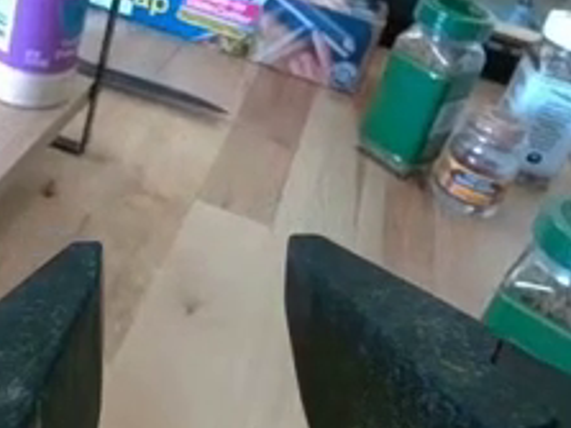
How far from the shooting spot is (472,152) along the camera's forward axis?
0.515 metres

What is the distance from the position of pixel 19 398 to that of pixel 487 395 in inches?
1.43

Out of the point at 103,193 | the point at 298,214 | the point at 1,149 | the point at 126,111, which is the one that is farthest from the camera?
the point at 126,111

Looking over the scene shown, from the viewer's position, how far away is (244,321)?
0.382m

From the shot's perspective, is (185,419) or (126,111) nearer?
(185,419)

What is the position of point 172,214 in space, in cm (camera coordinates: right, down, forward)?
(-5.9, 0.0, 43.2)

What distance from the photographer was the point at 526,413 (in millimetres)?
68

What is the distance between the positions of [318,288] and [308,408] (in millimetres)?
16

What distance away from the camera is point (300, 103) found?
1.928ft

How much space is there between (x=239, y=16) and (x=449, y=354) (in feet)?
1.823

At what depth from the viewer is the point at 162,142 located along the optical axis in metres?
0.489

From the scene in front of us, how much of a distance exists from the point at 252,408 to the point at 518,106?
30.4cm

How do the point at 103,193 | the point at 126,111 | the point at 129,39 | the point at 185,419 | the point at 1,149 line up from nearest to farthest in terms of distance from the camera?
the point at 185,419, the point at 1,149, the point at 103,193, the point at 126,111, the point at 129,39

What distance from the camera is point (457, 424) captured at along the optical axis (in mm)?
69

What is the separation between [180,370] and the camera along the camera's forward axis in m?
0.344

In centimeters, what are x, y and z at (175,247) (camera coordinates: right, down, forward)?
(-5.5, 1.6, 41.0)

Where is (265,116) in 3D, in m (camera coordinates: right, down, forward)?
(-0.015, -0.064, 0.553)

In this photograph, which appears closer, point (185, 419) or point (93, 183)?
point (185, 419)

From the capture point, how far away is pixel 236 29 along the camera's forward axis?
24.10 inches

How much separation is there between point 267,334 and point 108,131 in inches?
6.69

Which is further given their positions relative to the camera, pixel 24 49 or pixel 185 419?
pixel 24 49

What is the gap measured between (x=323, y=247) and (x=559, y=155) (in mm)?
495

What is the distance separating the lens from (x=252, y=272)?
41.3cm
